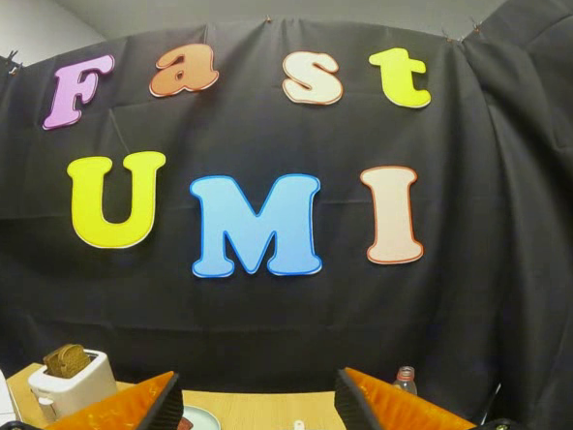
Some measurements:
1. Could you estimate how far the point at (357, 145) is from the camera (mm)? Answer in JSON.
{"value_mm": 841}
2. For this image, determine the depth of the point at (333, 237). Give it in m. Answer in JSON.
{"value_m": 0.799}
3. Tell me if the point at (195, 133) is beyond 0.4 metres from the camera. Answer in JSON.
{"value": true}
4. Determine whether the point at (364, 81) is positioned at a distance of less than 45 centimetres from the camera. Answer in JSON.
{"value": false}
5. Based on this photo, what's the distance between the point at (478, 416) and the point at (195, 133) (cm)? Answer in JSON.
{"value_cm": 123.7}
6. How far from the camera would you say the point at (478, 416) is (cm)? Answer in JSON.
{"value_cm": 59.2}
